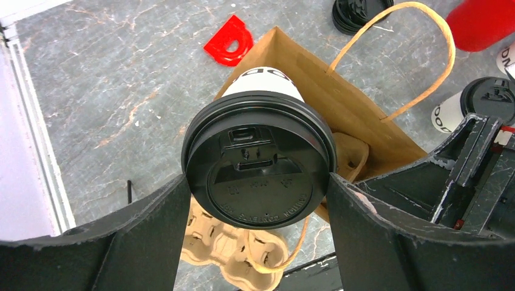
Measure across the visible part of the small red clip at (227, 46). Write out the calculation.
Physical size ≈ 9.3 cm
Opposite edges: (215, 60), (245, 28)
Apparent size = √((245 - 215)² + (60 - 28)²) = 44 px
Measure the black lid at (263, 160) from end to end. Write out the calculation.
Physical size ≈ 8.2 cm
Opposite edges: (181, 160), (336, 160)
Apparent size = 336 - 181 = 155 px
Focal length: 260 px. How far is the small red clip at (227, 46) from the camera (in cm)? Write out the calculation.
Distance from the camera = focal length × physical size / apparent size = 260 × 9.3 / 44 = 55.0 cm
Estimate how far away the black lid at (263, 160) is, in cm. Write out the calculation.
Distance from the camera = focal length × physical size / apparent size = 260 × 8.2 / 155 = 13.8 cm
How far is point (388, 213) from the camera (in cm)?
8.8
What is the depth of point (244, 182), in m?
0.137
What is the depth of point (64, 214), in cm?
52.6
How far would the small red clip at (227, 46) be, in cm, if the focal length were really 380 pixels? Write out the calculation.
Distance from the camera = focal length × physical size / apparent size = 380 × 9.3 / 44 = 80.3 cm
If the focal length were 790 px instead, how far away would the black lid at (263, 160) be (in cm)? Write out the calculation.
Distance from the camera = focal length × physical size / apparent size = 790 × 8.2 / 155 = 41.8 cm
